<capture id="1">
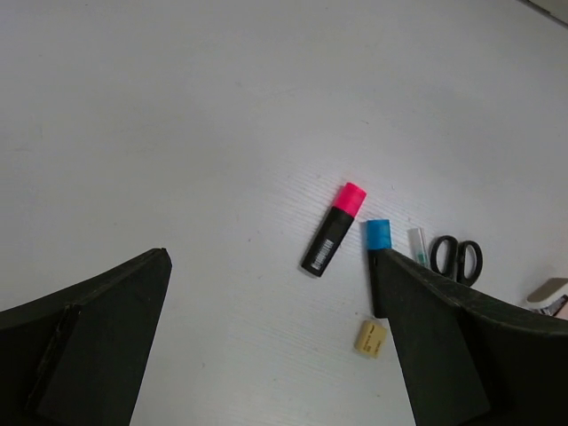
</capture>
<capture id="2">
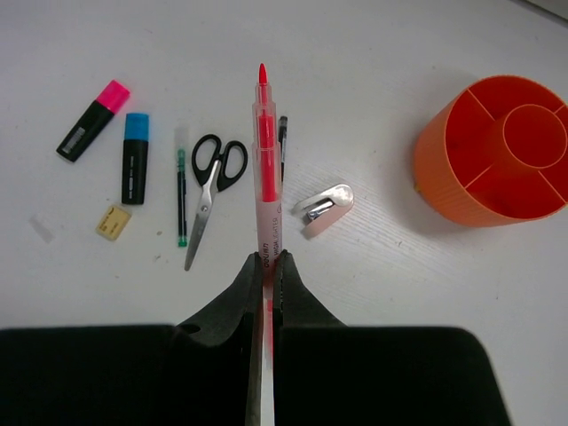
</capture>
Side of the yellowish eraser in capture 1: right.
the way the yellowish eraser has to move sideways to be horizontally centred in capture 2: right.
